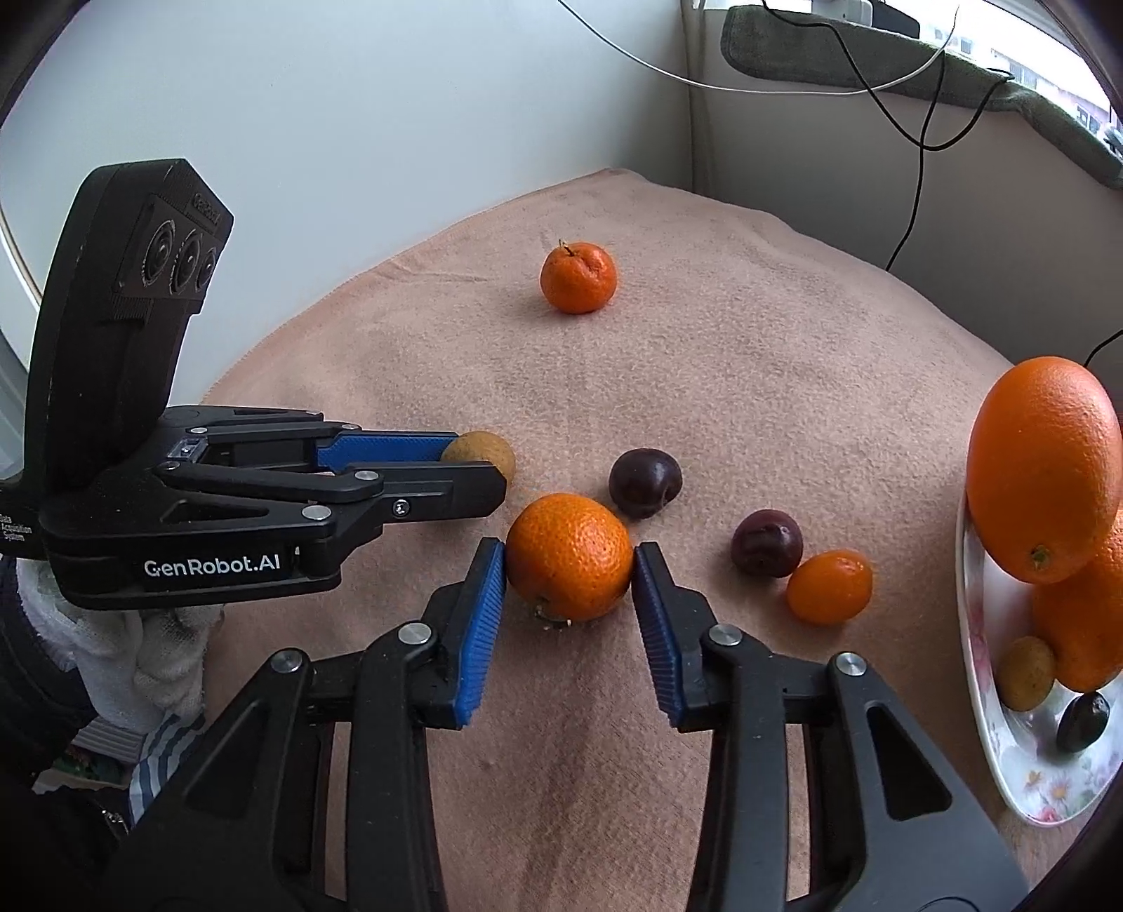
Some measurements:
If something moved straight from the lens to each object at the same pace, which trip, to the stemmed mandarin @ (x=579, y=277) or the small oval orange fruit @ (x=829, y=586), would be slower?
the stemmed mandarin
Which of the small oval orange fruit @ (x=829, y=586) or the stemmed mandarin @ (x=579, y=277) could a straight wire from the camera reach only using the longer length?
the stemmed mandarin
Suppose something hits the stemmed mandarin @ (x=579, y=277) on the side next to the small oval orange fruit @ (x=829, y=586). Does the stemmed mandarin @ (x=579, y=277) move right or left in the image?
left
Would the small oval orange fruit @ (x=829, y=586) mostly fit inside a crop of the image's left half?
no
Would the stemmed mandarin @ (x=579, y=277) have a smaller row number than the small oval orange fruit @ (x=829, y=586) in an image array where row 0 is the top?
yes
